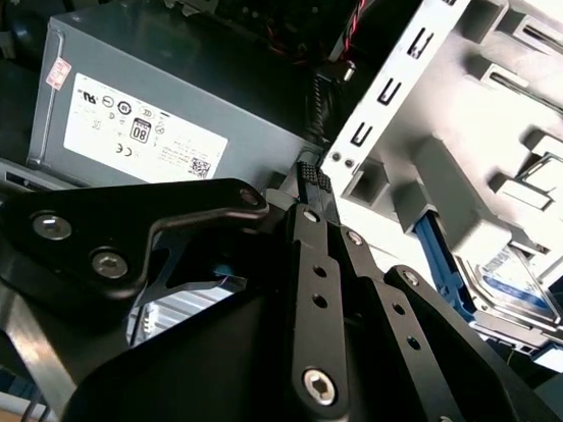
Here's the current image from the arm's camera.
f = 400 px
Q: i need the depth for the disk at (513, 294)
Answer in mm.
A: 299 millimeters
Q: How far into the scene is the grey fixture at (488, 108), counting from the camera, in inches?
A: 13 inches
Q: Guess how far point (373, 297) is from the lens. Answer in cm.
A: 10 centimeters
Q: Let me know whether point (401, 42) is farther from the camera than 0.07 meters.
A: yep
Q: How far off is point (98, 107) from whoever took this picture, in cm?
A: 20 centimeters
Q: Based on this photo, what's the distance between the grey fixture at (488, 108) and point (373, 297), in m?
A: 0.31 meters
